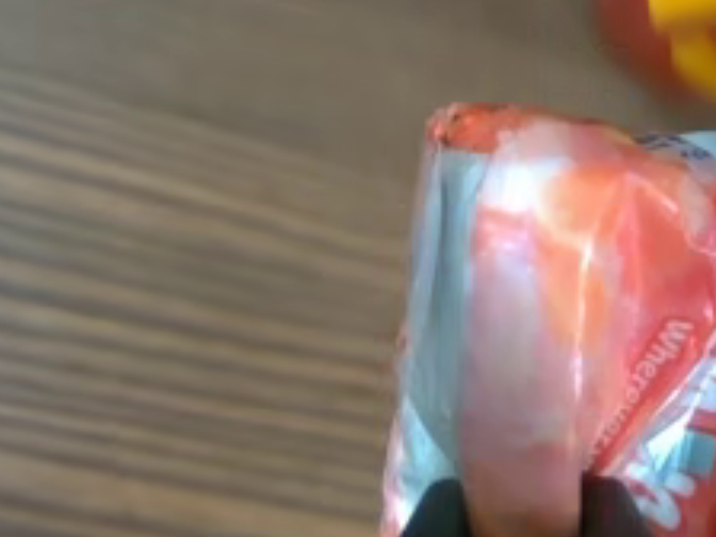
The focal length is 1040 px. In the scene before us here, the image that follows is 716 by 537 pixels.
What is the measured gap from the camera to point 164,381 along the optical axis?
0.288 meters

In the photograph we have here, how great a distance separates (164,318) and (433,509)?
0.206 m

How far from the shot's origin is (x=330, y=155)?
11.18 inches

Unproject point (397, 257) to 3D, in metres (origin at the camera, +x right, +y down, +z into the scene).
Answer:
(0.012, -0.003, 0.291)

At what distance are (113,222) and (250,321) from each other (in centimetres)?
4.4

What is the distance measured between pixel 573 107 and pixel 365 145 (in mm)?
60

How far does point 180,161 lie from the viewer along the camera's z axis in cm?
28.0

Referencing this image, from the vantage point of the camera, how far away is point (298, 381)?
0.293 meters

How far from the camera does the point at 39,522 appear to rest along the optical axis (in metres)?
0.291

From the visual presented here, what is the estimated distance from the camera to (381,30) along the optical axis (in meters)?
0.280

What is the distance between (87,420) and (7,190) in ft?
0.205

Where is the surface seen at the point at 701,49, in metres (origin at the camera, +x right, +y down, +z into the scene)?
(0.081, -0.051, 0.232)

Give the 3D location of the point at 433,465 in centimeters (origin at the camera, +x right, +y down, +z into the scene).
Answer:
(0.7, 1.8, 9.6)

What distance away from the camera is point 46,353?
284 mm

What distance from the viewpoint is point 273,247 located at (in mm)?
286

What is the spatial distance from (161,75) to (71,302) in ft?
0.204

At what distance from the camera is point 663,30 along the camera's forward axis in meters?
0.241
